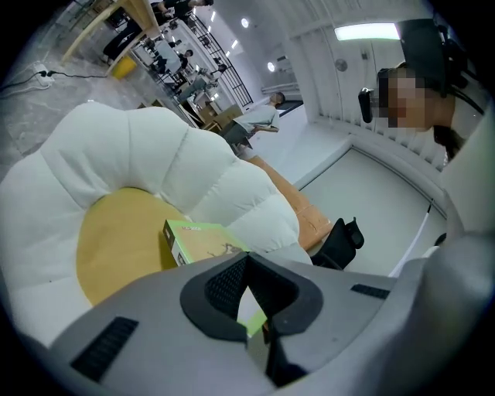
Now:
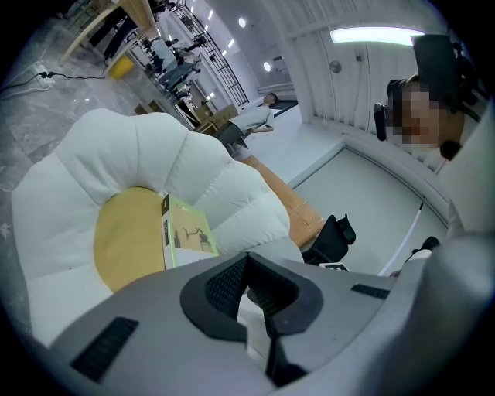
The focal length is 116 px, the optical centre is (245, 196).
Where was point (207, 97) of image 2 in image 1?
[211, 98]
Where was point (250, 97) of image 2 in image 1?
[254, 97]
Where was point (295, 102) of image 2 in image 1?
[300, 102]
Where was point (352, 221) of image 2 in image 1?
[360, 224]
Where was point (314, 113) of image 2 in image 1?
[320, 113]
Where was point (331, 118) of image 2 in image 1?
[337, 118]
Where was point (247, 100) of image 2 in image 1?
[251, 101]
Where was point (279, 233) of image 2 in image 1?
[288, 239]
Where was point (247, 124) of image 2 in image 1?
[252, 124]
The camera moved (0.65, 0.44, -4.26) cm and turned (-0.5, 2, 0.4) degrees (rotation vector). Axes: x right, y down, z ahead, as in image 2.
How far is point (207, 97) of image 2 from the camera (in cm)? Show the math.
Match in image 1: (211, 98)
Lens distortion: too large to triangulate
Depth ≈ 501.1 cm
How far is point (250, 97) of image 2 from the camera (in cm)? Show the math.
Match in image 1: (254, 97)
Lens distortion: too large to triangulate
Depth ≈ 572.3 cm
